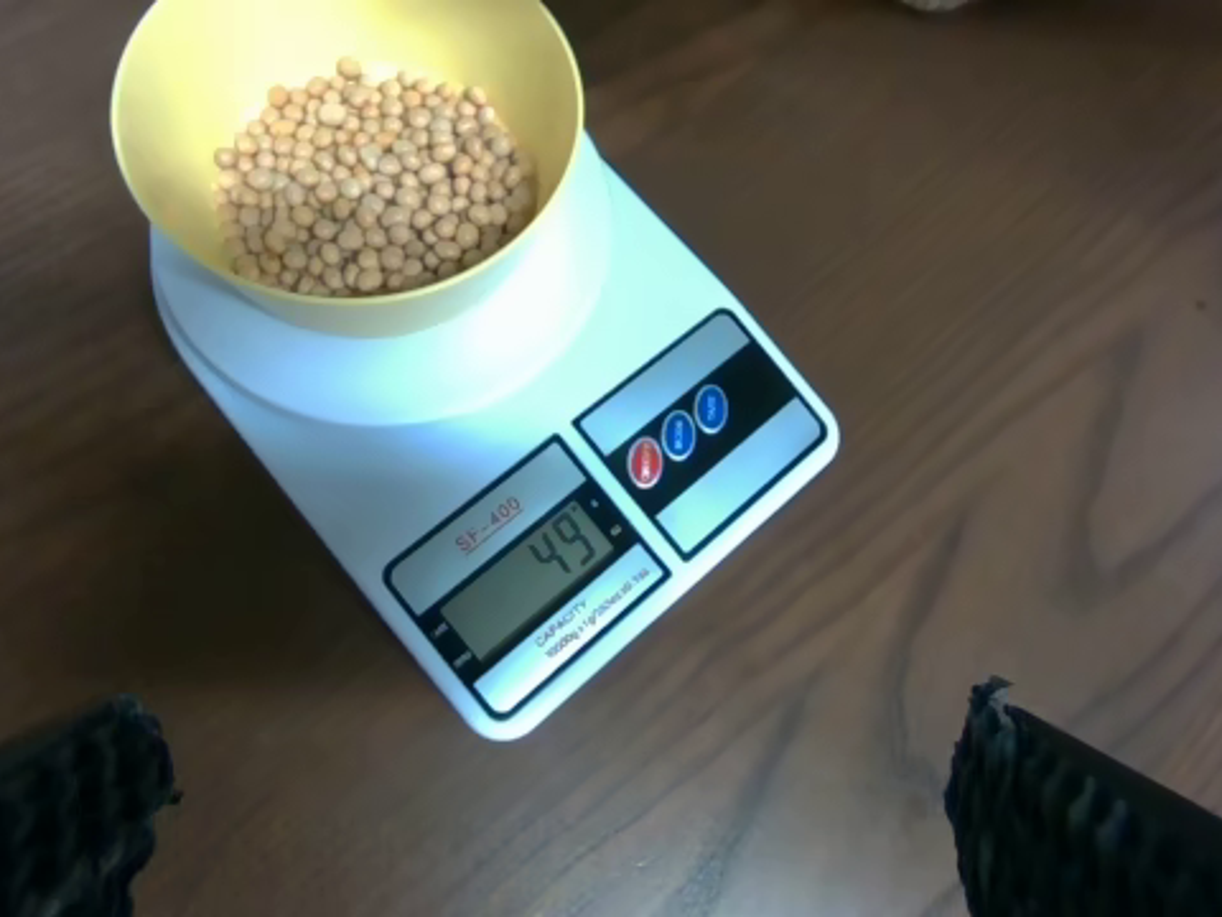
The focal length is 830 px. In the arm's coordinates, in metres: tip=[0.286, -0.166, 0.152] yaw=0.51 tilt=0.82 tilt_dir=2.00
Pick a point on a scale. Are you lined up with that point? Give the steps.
Scale: at (344, 436)
Where the gripper would land if it went straight down: (510, 763)
Gap right in the image ≈ -0.053 m
Gap up in the image ≈ 0.090 m
Image right, in the arm's axes = (cos(yaw), sin(yaw)) = (cos(0.51), sin(0.51)) = (0.873, 0.488)
Image up, in the arm's axes = (-sin(yaw), cos(yaw)) = (-0.488, 0.873)
Move = gap right × image right + gap up × image up = -0.053 × (0.873, 0.488) + 0.090 × (-0.488, 0.873) = (-0.090, 0.053) m
New position = tip + move = (0.286, -0.166) + (-0.090, 0.053) = (0.196, -0.113) m
Length of the move = √((-0.090)² + 0.053²) = 0.104 m
Lined up (within 0.02 m)? 0.104 ≥ 0.02, so no
